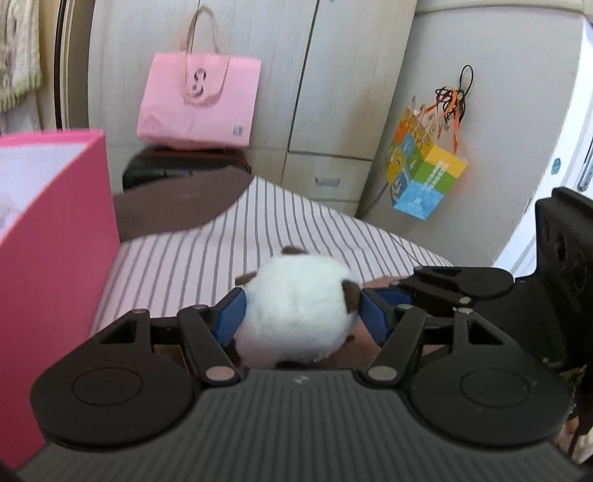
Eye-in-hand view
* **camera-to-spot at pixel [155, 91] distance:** 23.7 inches.
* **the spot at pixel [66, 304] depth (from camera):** 4.6 inches.
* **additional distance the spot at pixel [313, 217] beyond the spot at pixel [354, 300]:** 8.2 inches.
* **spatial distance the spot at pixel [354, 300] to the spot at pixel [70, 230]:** 6.8 inches.
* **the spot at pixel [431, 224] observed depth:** 27.6 inches.
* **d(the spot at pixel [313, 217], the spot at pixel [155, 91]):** 23.3 inches.
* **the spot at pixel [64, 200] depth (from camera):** 4.5 inches.
